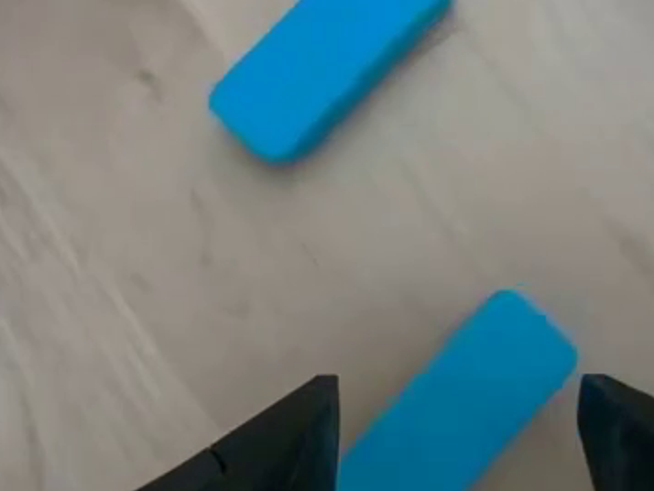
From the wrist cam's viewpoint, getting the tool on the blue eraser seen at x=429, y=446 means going down.
